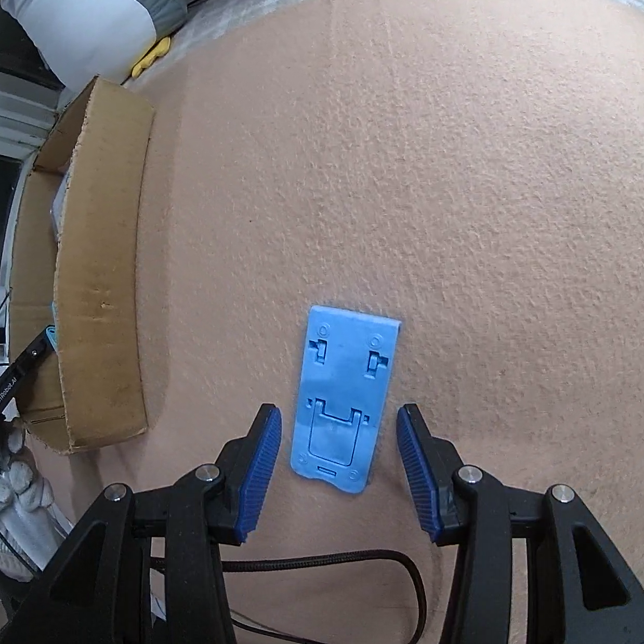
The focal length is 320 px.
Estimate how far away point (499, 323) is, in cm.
11.3
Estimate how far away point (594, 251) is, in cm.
9.6
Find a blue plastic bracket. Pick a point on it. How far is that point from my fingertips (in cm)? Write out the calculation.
Where the fingertips would meet: at (340, 418), depth ≈ 12.9 cm
Blue plastic bracket: at (349, 347), depth ≈ 12.5 cm
Ahead = object depth − fingertip depth = 12.5 − 12.9 = -0.4 cm
Right of the fingertips ≈ 0.3 cm
Down from the fingertips ≈ -3.0 cm
Total distance = √(ahead² + right² + down²) = √((-0.4)² + 0.3² + (-3.0)²) = 3.0 cm
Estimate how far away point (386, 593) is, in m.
0.129
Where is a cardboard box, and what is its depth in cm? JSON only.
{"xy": [83, 399], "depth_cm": 13.2}
